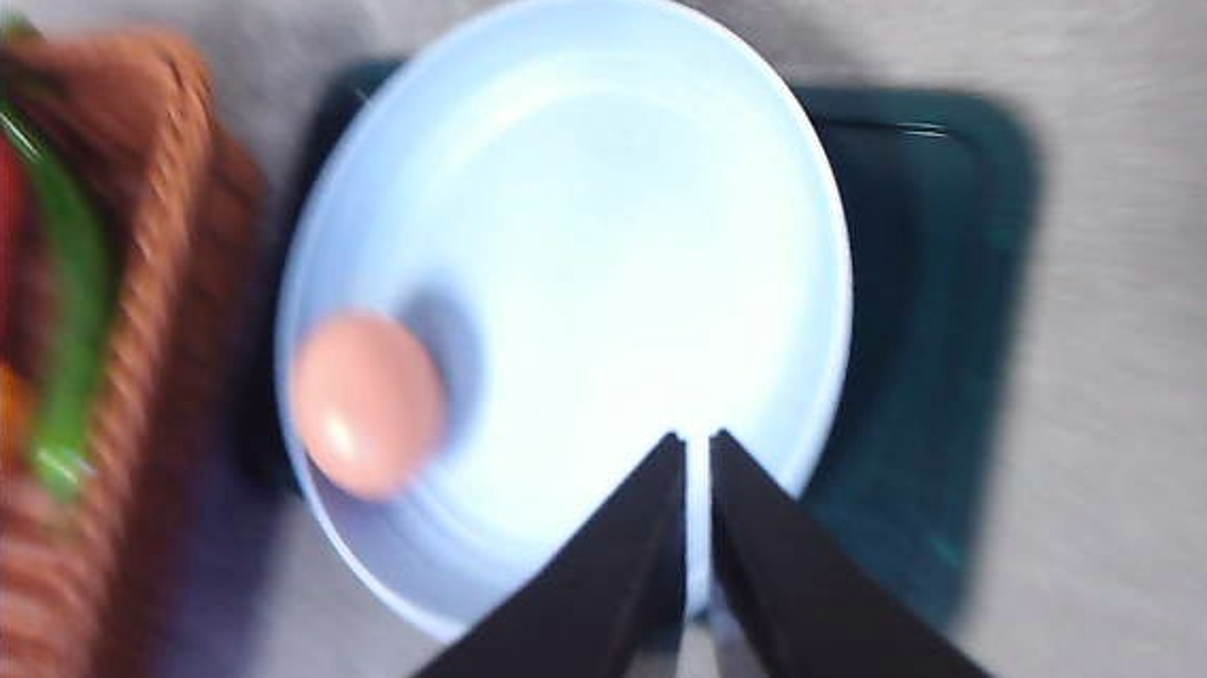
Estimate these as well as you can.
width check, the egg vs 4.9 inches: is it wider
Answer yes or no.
No.
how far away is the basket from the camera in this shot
It's roughly 11.6 inches from the lens.
